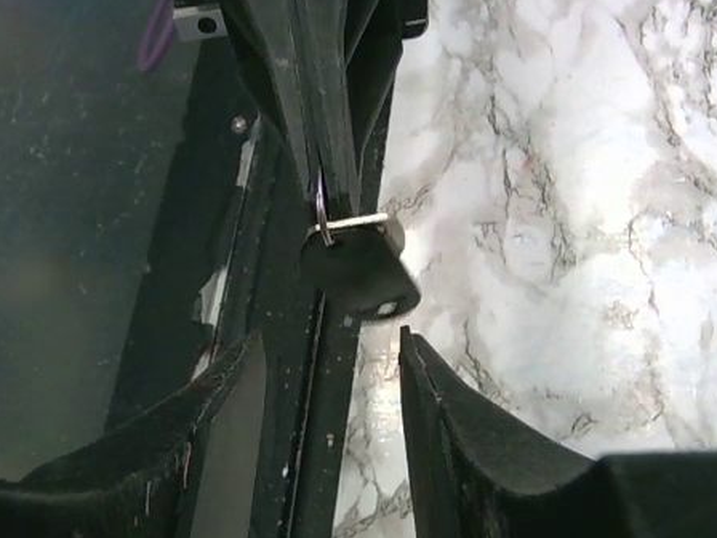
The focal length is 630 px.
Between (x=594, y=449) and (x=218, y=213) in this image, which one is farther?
(x=218, y=213)

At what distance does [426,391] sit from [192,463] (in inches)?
1.61

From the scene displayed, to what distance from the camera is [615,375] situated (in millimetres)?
321

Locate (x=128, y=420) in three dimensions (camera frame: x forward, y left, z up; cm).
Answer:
(38.1, 14.0, -9.2)

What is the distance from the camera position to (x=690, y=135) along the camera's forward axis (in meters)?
0.358

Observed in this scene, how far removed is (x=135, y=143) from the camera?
46.3cm

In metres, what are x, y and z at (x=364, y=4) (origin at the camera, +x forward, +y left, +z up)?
(0.163, -0.001, 0.069)

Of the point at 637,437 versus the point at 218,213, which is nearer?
the point at 637,437

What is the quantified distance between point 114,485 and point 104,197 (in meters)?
0.423

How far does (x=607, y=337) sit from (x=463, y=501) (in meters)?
0.293

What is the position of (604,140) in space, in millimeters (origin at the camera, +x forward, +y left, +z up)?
(371, -145, 76)

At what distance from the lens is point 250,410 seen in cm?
12.5

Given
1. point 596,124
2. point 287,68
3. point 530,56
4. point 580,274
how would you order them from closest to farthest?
point 287,68 < point 580,274 < point 596,124 < point 530,56

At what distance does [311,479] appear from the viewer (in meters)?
0.346

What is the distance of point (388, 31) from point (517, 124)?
0.223 m

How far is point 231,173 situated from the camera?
43.0cm

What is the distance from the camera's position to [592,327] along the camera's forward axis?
0.333 m

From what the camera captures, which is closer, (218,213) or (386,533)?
(386,533)

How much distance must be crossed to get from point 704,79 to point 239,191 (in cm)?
29.6

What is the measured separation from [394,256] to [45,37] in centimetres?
51.7

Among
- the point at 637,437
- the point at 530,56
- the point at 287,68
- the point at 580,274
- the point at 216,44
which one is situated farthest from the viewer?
the point at 216,44

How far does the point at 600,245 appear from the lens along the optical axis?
13.69 inches

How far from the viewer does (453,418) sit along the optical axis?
9.4cm
